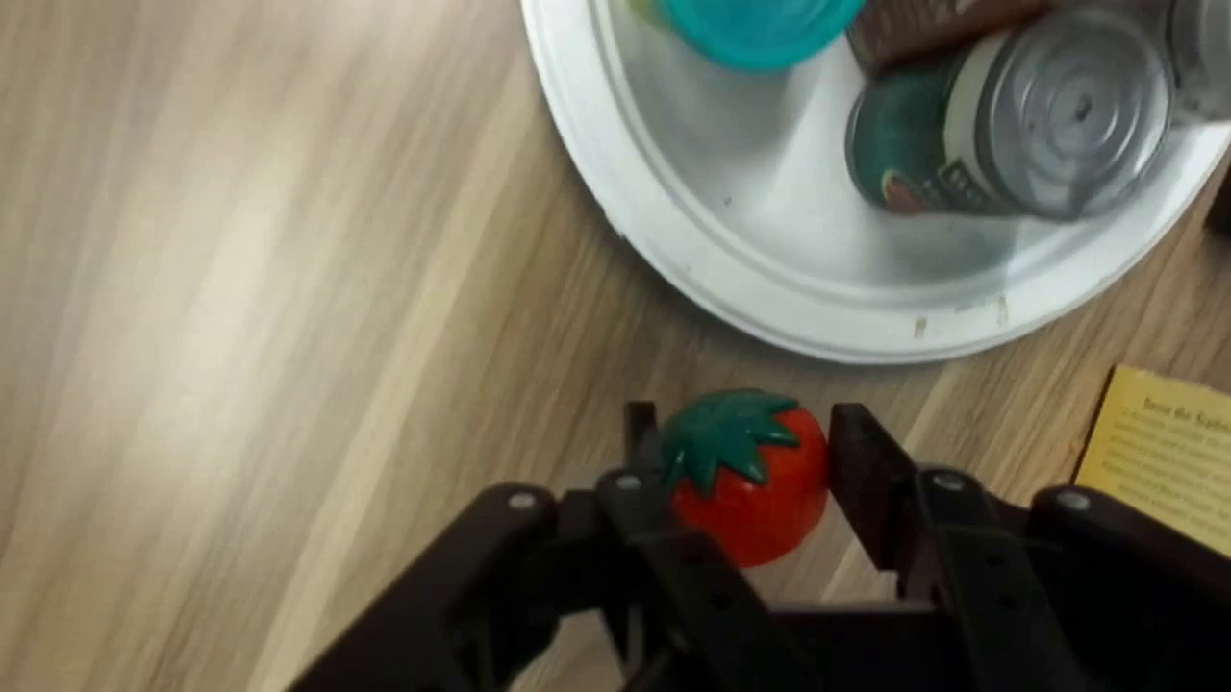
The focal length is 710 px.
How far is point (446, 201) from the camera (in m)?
0.20
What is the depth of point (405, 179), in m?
0.19
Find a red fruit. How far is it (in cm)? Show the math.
Location: (783, 505)
Edges: (714, 393), (785, 555)
Size in pixels = √((785 - 714)² + (555 - 393)²) = 177 px
Physical size ≈ 4.3 cm
Depth = focal length · physical size / size in pixels = 710 · 4.3 / 177 = 17.2 cm
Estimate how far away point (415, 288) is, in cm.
19.9
